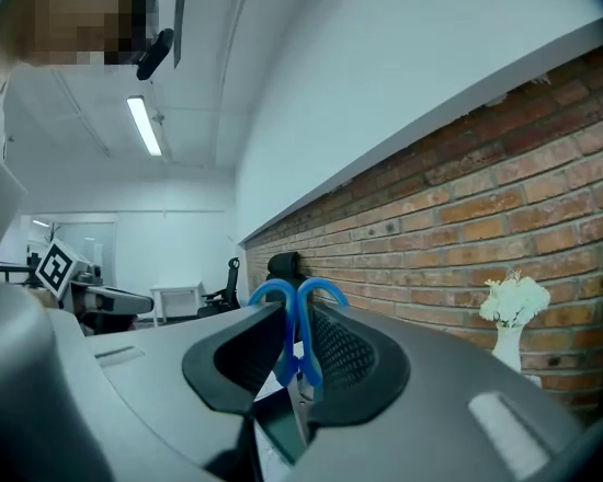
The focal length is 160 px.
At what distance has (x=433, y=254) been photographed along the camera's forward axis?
416 mm

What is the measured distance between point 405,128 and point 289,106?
0.857 m

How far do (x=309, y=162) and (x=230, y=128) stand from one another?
2334 millimetres

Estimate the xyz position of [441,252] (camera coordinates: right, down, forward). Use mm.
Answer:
(397, 42, 396)

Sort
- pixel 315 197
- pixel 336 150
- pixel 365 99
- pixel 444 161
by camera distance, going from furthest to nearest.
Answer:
pixel 315 197
pixel 336 150
pixel 365 99
pixel 444 161

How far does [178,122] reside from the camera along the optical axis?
1802 millimetres

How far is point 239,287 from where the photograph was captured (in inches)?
123.20

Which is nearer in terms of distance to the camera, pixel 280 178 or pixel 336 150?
pixel 336 150

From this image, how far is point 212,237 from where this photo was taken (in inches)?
119.02

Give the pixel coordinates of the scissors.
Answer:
(287, 351)

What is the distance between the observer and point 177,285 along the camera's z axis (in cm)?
250.4

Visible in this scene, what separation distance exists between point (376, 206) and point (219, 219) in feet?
10.565

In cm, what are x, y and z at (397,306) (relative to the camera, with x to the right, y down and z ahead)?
(33.6, 23.5, 52.9)

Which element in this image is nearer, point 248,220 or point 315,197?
point 315,197

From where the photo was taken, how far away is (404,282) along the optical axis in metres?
0.507

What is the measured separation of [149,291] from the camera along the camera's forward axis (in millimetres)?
2339

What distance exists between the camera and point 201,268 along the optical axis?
2857mm

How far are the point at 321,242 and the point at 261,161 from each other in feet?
3.405
